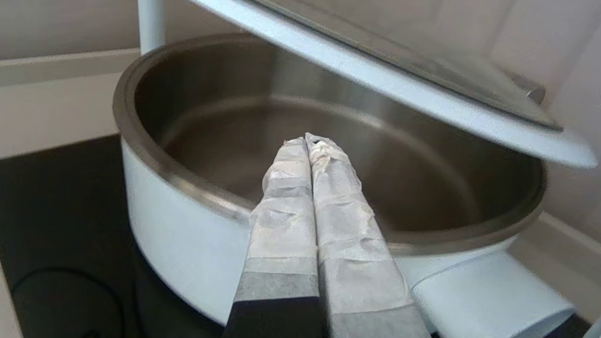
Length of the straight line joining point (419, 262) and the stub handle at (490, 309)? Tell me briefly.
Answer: The actual distance between point (419, 262) and the stub handle at (490, 309) is close to 39 millimetres.
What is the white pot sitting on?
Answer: The white pot is sitting on a black surface that looks like a stovetop.
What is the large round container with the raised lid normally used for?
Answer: Cooking food
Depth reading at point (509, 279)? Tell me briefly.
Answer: The distance between the lens and point (509, 279) is 206 millimetres.
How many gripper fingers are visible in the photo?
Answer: There are two gripper fingers.
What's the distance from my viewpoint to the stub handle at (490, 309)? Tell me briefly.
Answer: From the viewpoint of this photo, the stub handle at (490, 309) is 188 millimetres away.
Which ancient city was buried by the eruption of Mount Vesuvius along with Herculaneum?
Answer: Pompeii
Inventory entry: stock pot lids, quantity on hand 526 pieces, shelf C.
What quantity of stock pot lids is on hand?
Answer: 526 pieces
